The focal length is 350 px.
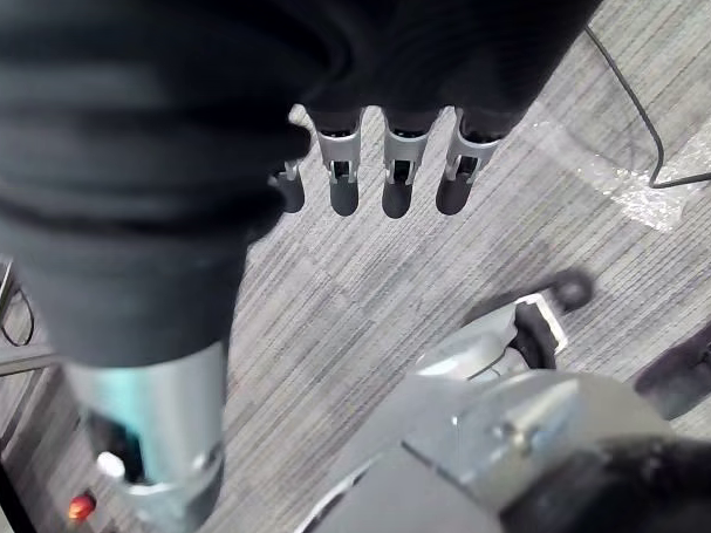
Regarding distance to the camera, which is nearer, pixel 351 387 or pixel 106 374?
pixel 106 374

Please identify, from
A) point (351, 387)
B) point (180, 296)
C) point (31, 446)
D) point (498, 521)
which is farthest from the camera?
point (31, 446)

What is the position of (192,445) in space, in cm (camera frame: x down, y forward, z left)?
(3.8, 7.3, 3.4)

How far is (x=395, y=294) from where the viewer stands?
648 mm

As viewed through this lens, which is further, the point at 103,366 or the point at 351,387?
the point at 351,387

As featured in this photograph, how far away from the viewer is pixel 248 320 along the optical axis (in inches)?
29.14

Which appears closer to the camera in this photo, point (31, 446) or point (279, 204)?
point (279, 204)

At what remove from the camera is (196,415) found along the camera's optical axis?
0.071 m

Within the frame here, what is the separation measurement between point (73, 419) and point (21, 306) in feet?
1.071

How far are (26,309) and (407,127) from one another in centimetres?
116.3

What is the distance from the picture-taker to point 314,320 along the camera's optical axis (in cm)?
68.9

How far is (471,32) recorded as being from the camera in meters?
0.067

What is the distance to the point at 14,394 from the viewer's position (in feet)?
3.017

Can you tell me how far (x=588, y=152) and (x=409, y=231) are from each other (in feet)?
0.934

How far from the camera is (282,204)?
6.8 cm

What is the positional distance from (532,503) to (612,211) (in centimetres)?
53.1

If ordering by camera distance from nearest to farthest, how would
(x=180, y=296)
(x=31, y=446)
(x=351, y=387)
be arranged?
(x=180, y=296) → (x=351, y=387) → (x=31, y=446)

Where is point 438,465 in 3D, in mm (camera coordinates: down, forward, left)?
(90, 161, -38)

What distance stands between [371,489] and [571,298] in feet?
1.648

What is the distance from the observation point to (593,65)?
535 mm

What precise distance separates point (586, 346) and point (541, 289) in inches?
3.91

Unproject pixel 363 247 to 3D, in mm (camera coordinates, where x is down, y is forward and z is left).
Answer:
(-35, 666, -15)

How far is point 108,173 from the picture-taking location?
46 millimetres
